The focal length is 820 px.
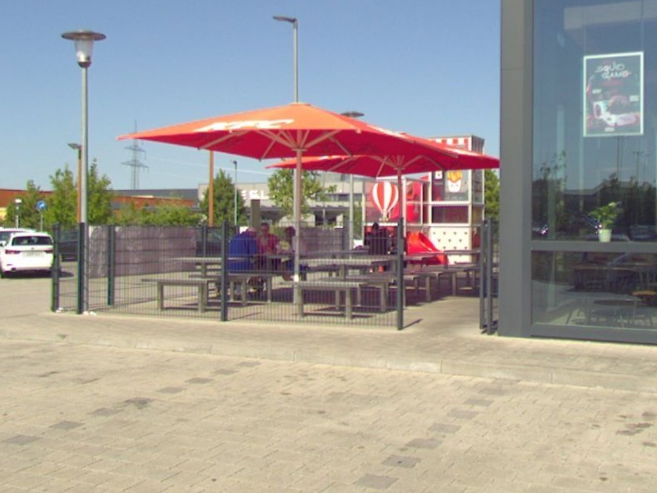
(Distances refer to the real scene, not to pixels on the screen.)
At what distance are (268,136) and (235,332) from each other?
4.43m

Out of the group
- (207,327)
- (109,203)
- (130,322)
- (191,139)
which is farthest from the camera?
(109,203)

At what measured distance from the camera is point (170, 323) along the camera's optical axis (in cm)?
1055

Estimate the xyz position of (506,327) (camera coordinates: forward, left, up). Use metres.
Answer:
(8.98, -1.95, -0.85)

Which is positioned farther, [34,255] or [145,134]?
[34,255]

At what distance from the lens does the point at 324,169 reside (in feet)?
58.7

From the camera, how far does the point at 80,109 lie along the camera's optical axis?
12063 mm

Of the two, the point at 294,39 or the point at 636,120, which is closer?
the point at 636,120

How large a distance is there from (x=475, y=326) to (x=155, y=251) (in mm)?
6471

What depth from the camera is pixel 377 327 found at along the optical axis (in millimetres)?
9992

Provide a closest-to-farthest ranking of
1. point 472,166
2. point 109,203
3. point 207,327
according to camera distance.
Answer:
point 207,327 < point 472,166 < point 109,203

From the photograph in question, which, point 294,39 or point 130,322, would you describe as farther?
point 294,39

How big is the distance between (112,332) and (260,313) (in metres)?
2.54

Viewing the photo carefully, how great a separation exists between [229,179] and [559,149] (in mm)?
54885

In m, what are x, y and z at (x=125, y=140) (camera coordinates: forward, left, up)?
(12.06, 2.98, 1.53)

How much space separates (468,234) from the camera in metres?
22.3

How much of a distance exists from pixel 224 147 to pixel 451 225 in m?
11.2

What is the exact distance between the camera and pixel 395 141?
45.0 feet

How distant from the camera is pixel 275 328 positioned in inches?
397

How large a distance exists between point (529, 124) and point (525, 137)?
144 millimetres

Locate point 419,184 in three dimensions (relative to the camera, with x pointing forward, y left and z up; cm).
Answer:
(2303, -258, 170)

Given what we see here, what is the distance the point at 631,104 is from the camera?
331 inches

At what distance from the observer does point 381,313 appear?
11.8 m
